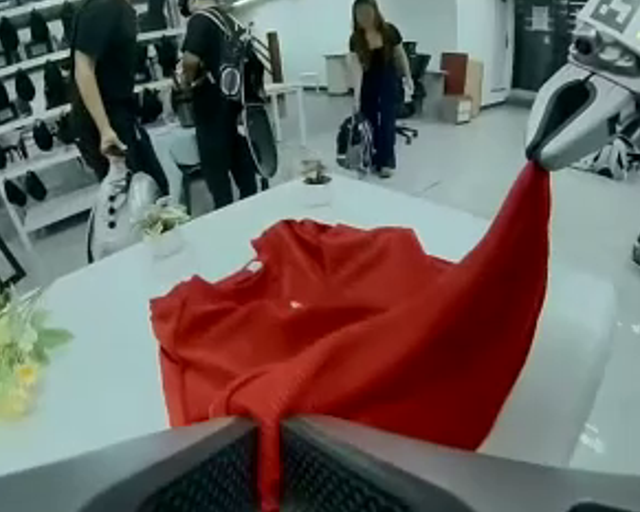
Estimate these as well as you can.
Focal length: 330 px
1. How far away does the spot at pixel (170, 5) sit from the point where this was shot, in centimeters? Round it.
226 cm, roughly.
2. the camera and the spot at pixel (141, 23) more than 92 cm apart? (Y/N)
Y
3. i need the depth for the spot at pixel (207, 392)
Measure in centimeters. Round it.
That's 26 cm.
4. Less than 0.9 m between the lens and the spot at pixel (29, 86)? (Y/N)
N
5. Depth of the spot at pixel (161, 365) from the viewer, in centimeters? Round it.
Depth: 29 cm.
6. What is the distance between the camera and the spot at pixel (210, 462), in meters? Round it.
About 0.07 m from the camera.
